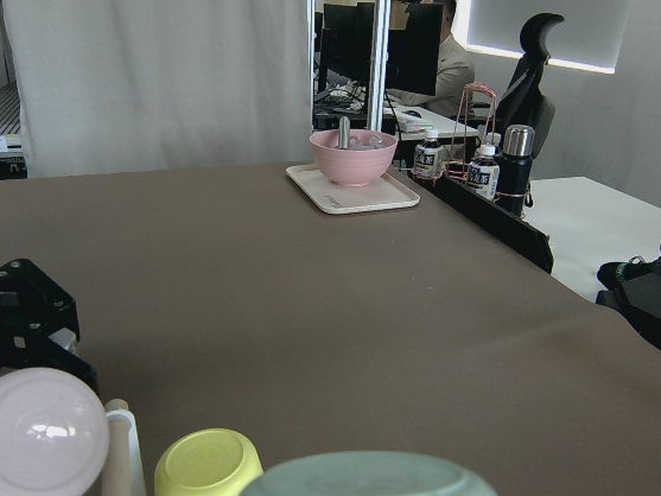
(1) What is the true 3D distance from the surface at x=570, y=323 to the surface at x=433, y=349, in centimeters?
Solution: ~20.5 centimeters.
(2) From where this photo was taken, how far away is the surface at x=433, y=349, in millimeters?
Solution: ~681 millimeters.
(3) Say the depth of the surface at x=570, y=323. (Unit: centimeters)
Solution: ~74.4 centimeters.
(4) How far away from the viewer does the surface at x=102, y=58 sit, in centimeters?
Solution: ~173.4 centimeters.
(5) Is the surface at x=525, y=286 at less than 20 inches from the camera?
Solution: No.
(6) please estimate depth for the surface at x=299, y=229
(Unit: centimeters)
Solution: ~101.1 centimeters.
